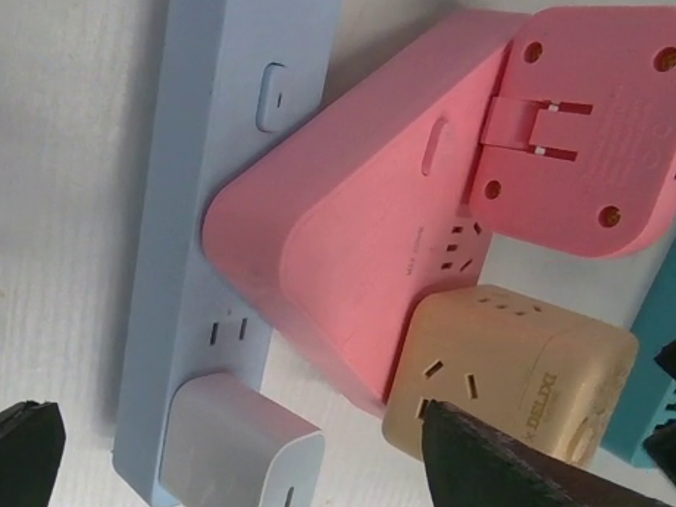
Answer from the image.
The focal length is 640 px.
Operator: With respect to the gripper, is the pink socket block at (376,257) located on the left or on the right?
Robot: Right, no doubt.
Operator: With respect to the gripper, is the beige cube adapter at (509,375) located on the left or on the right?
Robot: Right, no doubt.
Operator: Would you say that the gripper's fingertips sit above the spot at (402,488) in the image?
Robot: Yes.
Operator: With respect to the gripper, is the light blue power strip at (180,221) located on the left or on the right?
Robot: Left, no doubt.
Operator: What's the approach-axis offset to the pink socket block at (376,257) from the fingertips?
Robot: The pink socket block at (376,257) is 56 mm ahead.
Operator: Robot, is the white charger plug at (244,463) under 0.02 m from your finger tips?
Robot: No
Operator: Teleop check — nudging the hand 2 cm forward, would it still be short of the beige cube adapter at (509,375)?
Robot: Yes
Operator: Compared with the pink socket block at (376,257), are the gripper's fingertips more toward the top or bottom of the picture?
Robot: The gripper's fingertips are nearer the bottom of the picture than the pink socket block at (376,257).
